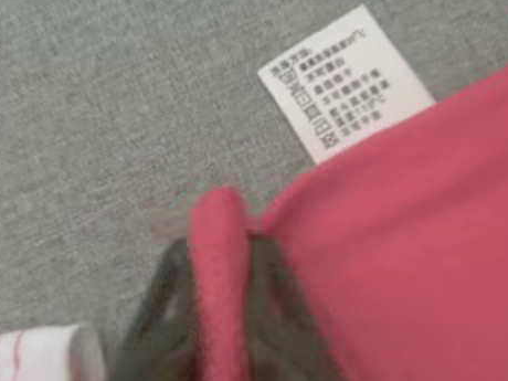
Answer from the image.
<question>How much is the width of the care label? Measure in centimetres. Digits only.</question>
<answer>2.6</answer>
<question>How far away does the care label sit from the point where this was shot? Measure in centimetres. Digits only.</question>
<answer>10.8</answer>
